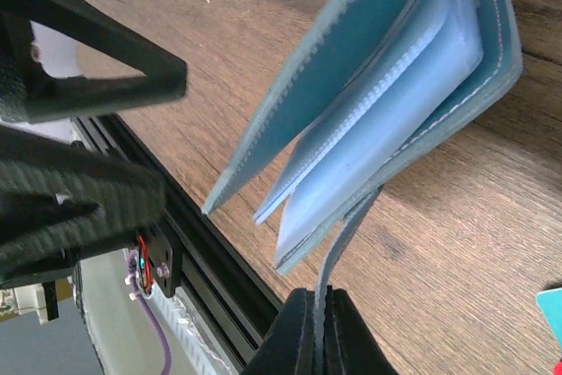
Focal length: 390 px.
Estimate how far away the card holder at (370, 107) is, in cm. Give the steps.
Physical size ~ 3.6 cm
Edge pixels: (305, 35), (409, 162)
Size in pixels = sqrt((409 - 305)**2 + (162 - 35)**2) = 164 px
Depth = focal length * physical size / size in pixels = 390 * 3.6 / 164 = 8.6 cm
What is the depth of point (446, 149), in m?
0.142
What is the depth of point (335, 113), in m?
0.090
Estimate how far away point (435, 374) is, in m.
0.162
